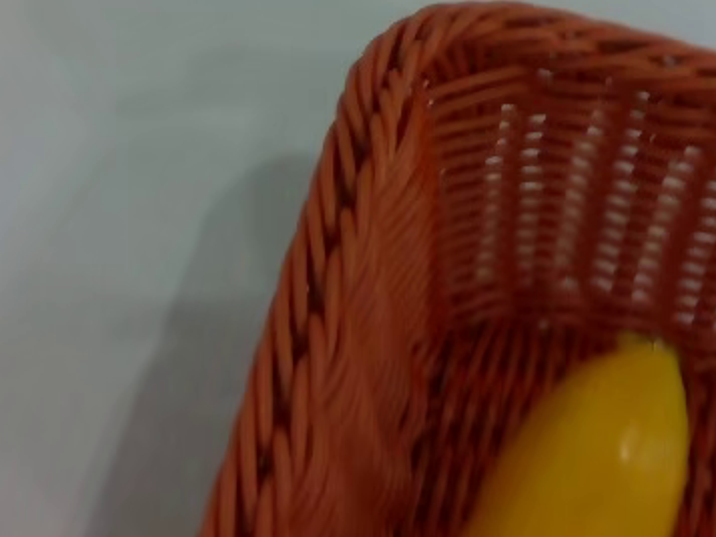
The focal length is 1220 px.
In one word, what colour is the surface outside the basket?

White

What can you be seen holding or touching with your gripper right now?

Nothing visible

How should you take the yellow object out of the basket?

Reach in from above, grip it gently around its sides, and lift it straight up clear of the woven walls.

Compute the depth of the basket at column 311, row 353 in camera coordinates.

~8.8 in

